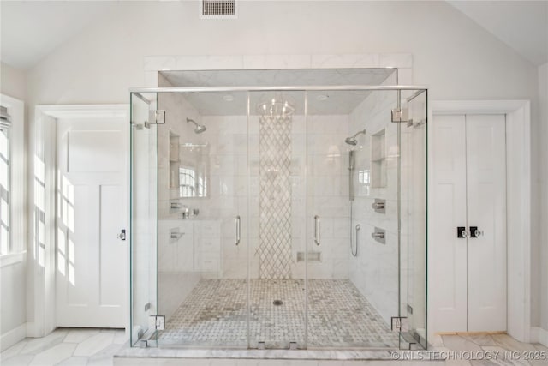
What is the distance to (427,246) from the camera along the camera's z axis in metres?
1.98

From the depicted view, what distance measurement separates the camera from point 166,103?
205 cm

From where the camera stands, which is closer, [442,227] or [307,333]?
[307,333]

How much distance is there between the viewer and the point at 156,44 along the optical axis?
7.27 ft

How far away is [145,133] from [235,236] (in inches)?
44.9

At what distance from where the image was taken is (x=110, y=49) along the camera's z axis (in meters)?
2.24

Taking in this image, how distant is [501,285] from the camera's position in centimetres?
228

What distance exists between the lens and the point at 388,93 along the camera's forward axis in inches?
77.6

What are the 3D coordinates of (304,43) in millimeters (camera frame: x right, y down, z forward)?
(262, -1202, 2178)

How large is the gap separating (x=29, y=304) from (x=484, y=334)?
4080 millimetres

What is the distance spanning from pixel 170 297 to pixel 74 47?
7.73 feet

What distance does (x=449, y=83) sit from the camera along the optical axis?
2.16m

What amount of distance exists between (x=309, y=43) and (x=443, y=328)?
2.80 m

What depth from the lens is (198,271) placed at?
6.56 feet

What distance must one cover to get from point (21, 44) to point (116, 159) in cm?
114

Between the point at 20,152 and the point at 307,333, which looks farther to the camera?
the point at 20,152

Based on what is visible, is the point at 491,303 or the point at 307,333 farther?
the point at 491,303

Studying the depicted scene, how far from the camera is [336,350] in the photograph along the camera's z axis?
5.95 ft

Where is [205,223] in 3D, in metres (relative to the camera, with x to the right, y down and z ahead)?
(-0.54, 0.32, 2.00)

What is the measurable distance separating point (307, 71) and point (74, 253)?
2.78 metres

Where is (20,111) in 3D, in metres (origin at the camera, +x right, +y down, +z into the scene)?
(-2.26, -0.64, 2.25)
